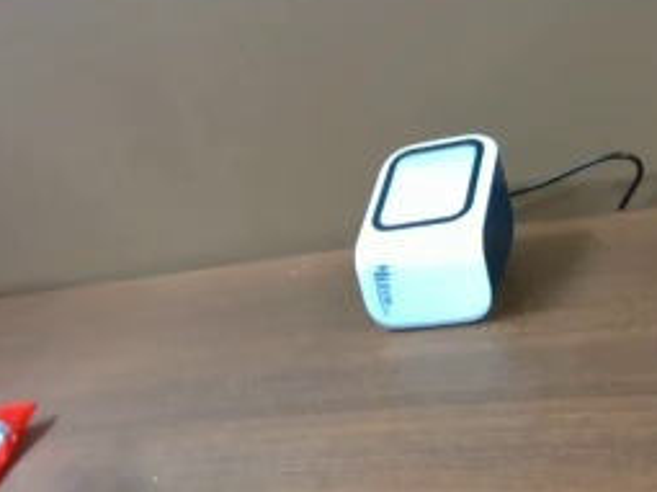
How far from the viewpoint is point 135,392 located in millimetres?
606

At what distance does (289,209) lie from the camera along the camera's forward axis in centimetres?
73.5

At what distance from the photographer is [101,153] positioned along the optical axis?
2.579 feet

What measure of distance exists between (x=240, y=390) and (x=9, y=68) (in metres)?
0.40

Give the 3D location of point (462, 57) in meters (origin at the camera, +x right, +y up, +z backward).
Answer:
(0.100, 0.138, -0.610)

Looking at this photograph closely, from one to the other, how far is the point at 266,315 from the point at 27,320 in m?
0.28

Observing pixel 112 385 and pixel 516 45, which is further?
pixel 112 385

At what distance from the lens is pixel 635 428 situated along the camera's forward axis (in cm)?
38.0

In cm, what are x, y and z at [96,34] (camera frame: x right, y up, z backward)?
(-18.4, 17.2, -72.8)

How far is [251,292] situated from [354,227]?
0.10m

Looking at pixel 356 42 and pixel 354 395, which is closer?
pixel 354 395

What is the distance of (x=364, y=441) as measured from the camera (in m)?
0.45

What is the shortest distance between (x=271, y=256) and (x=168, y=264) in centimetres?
11.1

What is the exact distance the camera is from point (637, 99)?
56.9 centimetres

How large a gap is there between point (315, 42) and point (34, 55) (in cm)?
26.1

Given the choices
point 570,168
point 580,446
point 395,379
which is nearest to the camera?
point 580,446

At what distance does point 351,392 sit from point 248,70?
0.30 m

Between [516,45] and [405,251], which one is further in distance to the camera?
[516,45]

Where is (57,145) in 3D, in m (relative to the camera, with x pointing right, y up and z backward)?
(-0.236, 0.090, -0.803)

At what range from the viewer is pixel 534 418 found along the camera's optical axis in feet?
1.37

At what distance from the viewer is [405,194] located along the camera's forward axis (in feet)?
1.85

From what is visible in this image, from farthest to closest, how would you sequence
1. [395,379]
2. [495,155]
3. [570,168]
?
[570,168] > [495,155] > [395,379]

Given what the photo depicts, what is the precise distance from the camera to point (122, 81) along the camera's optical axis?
2.430 feet
